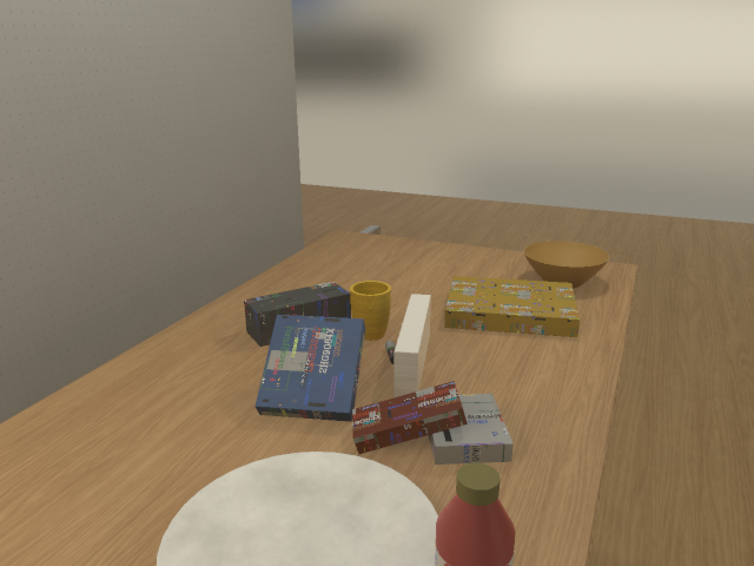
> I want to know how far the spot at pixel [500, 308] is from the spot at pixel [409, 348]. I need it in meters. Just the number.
0.263
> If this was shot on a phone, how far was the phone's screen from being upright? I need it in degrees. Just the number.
21
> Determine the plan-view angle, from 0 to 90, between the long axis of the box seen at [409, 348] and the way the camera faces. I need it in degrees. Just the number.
9
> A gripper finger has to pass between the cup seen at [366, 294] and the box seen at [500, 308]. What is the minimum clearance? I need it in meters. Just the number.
0.090
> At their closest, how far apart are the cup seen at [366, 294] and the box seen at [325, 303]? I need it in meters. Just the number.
0.018
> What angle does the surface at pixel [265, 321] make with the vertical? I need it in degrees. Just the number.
0
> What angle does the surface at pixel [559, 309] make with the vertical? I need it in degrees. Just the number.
90
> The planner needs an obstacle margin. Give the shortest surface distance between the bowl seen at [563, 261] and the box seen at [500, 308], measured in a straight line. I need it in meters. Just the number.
0.021
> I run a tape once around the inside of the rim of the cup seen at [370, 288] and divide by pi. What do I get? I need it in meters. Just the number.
0.054
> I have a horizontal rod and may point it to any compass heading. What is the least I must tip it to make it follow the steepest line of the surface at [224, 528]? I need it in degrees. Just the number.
17
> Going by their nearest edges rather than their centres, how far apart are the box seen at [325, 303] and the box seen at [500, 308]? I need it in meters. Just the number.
0.150
